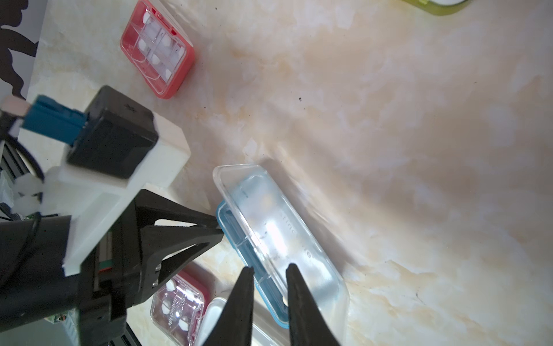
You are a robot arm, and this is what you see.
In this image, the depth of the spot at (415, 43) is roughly 14.3 cm.
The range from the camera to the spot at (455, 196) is 13.3 cm.
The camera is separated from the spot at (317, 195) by 16.9 cm.
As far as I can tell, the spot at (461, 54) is 13.2 cm from the camera.
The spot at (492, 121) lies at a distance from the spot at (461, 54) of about 4.7 cm.
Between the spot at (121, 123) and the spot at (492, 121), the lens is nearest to the spot at (121, 123).
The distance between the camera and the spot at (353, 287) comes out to 15.8 cm.
